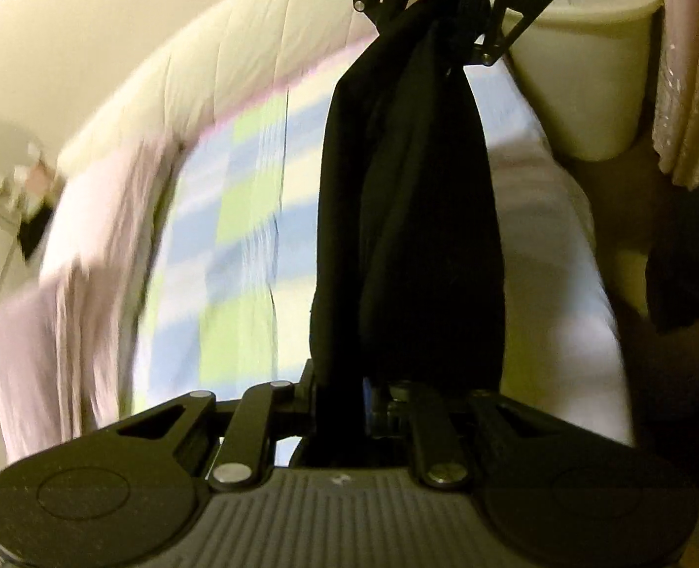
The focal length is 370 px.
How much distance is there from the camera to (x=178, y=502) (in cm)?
5.1

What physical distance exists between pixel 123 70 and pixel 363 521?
132.6 centimetres

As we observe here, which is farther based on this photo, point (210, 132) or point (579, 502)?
point (210, 132)

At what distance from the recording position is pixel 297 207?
0.649 metres

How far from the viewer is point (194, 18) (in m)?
0.781

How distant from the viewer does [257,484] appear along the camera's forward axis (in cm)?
6.1

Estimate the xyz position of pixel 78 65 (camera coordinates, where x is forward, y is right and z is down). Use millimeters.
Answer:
(808, -898, -738)

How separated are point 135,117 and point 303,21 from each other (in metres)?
0.583

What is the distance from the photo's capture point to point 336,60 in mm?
788

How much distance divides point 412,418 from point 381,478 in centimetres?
2.3

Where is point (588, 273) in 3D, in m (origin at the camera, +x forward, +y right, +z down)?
(0.351, 0.268, -0.013)

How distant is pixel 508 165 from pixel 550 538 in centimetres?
49.2

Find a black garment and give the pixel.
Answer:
(407, 220)

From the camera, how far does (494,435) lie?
7.4 centimetres

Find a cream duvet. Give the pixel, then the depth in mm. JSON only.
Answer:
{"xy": [200, 62], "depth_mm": 794}

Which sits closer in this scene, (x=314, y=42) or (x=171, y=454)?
(x=171, y=454)

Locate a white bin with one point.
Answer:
(589, 77)

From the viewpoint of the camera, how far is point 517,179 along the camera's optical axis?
1.436 ft

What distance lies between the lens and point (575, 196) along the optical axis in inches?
15.73

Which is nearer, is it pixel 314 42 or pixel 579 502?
pixel 579 502
